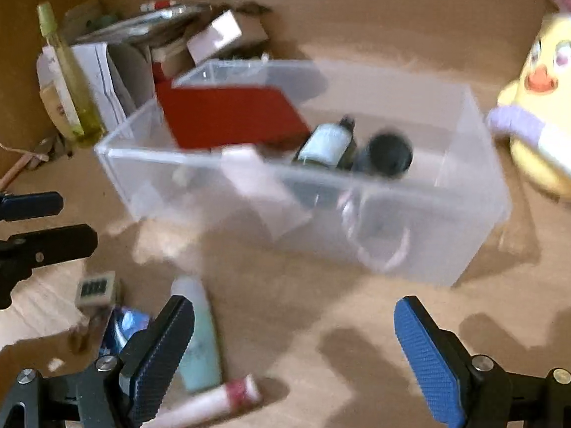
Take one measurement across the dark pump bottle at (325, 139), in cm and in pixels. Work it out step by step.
Real size ≈ 3.5 cm
Endpoints: (309, 137), (355, 144)
Size in pixels = √((355 − 309)² + (144 − 137)²) = 47 px
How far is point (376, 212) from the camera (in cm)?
14.7
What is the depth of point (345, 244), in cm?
17.6
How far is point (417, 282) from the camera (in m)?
0.18
